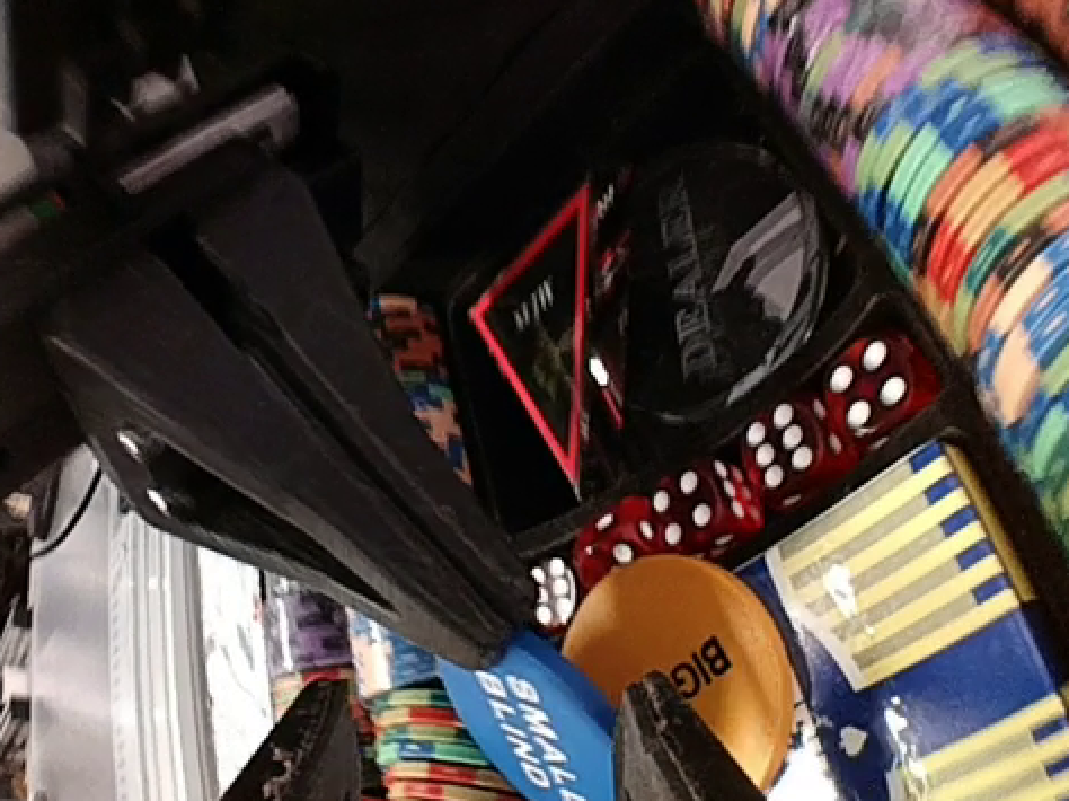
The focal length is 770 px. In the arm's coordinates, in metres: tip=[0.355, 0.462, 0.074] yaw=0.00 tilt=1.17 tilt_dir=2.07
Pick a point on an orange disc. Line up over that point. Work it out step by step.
Orange disc: at (675, 614)
Going straight down, the gripper lands at: (572, 705)
Gap right in the picture ≈ 0.007 m
Gap up in the picture ≈ 0.013 m
Picture right, in the arm's axes = (cos(yaw), sin(yaw)) = (cos(0.00), sin(0.00)) = (1.000, 0.000)
Picture up, in the arm's axes = (-sin(yaw), cos(yaw)) = (0.000, 1.000)
Move = gap right × picture right + gap up × picture up = 0.007 × (1.000, 0.000) + 0.013 × (0.000, 1.000) = (0.007, 0.013) m
Goal = tip + move = (0.355, 0.462) + (0.007, 0.013) = (0.362, 0.475) m
Distance to move = √(0.007² + 0.013²) = 0.015 m
Lined up before moving (within 0.02 m)? 0.015 < 0.02, so yes
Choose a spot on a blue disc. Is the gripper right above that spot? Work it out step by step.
Blue disc: at (533, 714)
Going straight down, the gripper lands at: (572, 705)
Gap right in the picture ≈ -0.010 m
Gap up in the picture ≈ -0.002 m
Picture right, in the arm's axes = (cos(yaw), sin(yaw)) = (cos(0.00), sin(0.00)) = (1.000, 0.000)
Picture up, in the arm's axes = (-sin(yaw), cos(yaw)) = (0.000, 1.000)
Move = gap right × picture right + gap up × picture up = -0.010 × (1.000, 0.000) + (-0.002) × (0.000, 1.000) = (-0.010, -0.002) m
Goal = tip + move = (0.355, 0.462) + (-0.010, -0.002) = (0.345, 0.460) m
Distance to move = √((-0.010)² + (-0.002)²) = 0.010 m
Lined up (within 0.02 m)? 0.010 < 0.02, so yes
